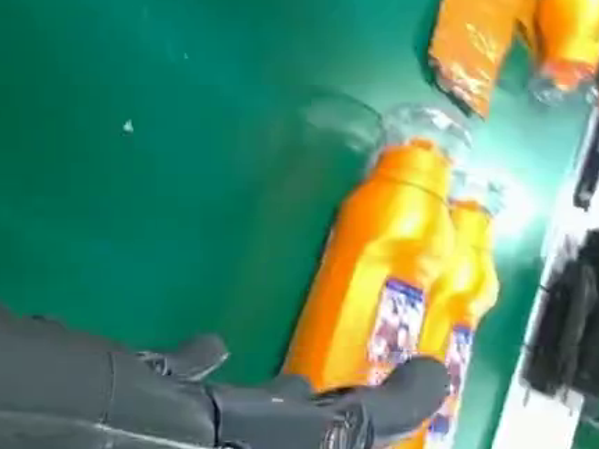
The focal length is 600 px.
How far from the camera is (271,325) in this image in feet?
1.267

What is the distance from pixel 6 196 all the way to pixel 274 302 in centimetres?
18.7

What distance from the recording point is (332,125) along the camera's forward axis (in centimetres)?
39.6

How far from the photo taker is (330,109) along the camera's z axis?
391mm

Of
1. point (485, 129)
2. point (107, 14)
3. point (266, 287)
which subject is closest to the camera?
point (107, 14)

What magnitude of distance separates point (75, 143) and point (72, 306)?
2.88 inches

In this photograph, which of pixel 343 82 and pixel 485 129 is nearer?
pixel 343 82

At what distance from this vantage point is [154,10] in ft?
0.901

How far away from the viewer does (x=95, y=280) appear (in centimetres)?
27.6

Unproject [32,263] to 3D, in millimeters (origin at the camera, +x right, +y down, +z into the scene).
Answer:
(-112, 16, 252)

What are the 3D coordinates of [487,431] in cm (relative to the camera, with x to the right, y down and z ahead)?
(24.3, 26.9, 77.7)

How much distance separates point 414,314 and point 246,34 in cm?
19.9

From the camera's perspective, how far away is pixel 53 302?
262mm

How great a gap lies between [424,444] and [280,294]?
0.541 feet

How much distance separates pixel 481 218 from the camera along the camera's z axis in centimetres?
48.0

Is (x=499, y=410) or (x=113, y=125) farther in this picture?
(x=499, y=410)

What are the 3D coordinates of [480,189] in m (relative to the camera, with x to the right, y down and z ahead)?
(0.145, -0.028, 0.481)

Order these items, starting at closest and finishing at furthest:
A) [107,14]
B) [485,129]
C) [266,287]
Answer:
1. [107,14]
2. [266,287]
3. [485,129]

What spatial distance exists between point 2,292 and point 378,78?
0.946 ft

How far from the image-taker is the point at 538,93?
0.648m

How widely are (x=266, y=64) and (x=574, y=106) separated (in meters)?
0.620

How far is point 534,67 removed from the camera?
663mm

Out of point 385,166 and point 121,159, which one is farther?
point 385,166
